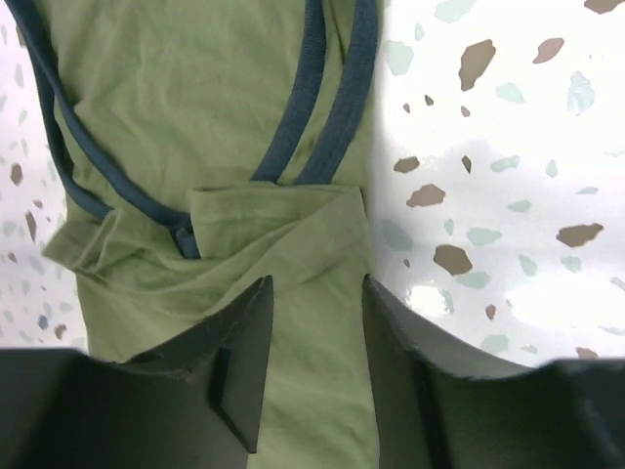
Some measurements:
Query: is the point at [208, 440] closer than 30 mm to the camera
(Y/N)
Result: N
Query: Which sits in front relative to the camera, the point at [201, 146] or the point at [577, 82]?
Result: Pretty sure it's the point at [577, 82].
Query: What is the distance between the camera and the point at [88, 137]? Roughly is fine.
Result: 274 mm, roughly.
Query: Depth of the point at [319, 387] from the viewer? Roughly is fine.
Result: 237 mm.
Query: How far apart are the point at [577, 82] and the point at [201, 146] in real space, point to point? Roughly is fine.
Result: Somewhere around 214 mm.
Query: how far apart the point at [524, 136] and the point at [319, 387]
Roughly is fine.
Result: Just about 182 mm.
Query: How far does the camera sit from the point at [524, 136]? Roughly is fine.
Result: Estimated at 190 mm.
